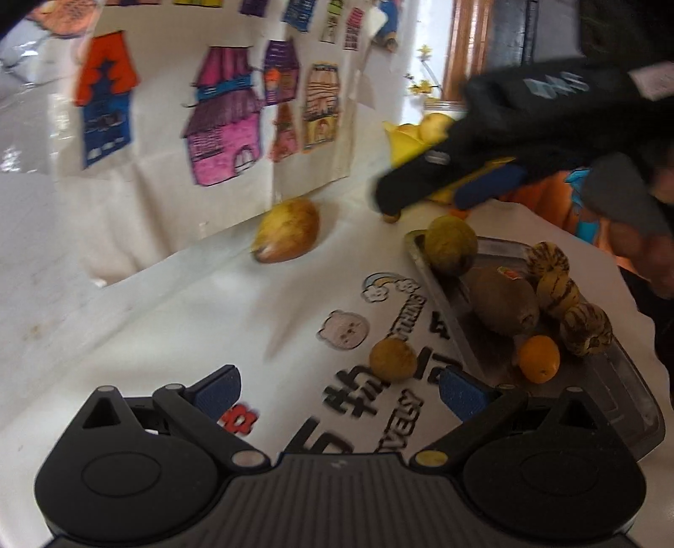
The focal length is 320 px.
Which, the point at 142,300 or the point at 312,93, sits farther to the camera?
the point at 312,93

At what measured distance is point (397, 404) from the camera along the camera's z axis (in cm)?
17.5

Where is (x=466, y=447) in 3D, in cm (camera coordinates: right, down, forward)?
(3.0, 3.6, 6.2)

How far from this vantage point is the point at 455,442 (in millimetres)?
64

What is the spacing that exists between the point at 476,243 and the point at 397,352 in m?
0.16

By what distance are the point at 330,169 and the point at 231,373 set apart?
1.043 feet

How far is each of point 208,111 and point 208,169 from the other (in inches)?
1.79

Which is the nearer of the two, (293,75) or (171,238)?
(171,238)

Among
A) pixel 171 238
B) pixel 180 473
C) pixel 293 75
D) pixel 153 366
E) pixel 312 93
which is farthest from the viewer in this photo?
pixel 312 93

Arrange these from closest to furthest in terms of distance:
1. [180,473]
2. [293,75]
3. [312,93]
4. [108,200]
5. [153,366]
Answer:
[180,473] → [108,200] → [153,366] → [293,75] → [312,93]

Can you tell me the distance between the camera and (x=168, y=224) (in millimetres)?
188

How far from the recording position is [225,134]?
20.9 centimetres

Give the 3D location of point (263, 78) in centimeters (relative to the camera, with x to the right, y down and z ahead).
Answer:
(-6.2, -17.7, 21.0)

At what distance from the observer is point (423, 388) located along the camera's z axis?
0.609 feet

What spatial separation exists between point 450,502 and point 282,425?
0.412 ft

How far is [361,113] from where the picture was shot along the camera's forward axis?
0.40m

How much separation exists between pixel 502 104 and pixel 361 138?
39.0 centimetres

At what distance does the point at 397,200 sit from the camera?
12.9 centimetres

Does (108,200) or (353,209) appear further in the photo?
(353,209)

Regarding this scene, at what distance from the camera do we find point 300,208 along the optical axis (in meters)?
0.27

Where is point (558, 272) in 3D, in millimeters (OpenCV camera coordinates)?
(212, -19, 248)

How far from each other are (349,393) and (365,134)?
397 mm

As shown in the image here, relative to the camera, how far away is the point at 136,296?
0.20 meters
